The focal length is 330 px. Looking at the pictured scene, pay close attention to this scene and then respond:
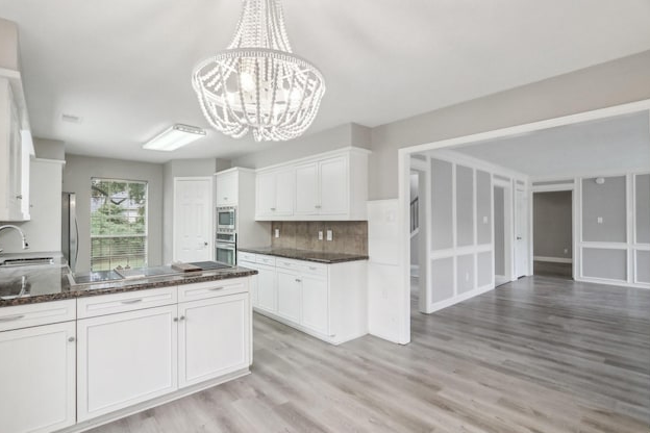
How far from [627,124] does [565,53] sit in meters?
2.47

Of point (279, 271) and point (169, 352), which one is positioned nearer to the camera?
point (169, 352)

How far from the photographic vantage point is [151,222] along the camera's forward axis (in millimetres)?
6600

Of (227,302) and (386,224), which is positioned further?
(386,224)

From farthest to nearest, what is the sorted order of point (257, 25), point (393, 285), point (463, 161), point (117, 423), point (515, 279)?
1. point (515, 279)
2. point (463, 161)
3. point (393, 285)
4. point (117, 423)
5. point (257, 25)

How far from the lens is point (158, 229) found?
21.8ft

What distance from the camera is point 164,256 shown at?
21.5 feet

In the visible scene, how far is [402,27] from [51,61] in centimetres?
251

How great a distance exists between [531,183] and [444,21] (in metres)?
7.58

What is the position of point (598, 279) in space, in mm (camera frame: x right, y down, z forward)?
(5866, 1352, 7250)

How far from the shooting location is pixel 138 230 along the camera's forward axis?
21.5ft

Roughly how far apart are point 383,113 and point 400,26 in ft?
5.23

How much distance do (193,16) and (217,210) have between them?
4.30m

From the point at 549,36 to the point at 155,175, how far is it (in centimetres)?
658

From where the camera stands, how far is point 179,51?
231 cm

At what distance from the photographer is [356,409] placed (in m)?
2.45

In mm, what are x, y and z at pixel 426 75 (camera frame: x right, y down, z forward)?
(817, -1139, 2697)

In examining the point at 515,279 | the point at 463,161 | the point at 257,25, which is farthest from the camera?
the point at 515,279

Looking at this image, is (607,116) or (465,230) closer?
(607,116)

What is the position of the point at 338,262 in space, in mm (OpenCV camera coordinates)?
(143, 516, 3732)

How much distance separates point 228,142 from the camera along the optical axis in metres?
4.88

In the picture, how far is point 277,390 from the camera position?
8.87ft

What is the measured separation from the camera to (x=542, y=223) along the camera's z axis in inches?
435
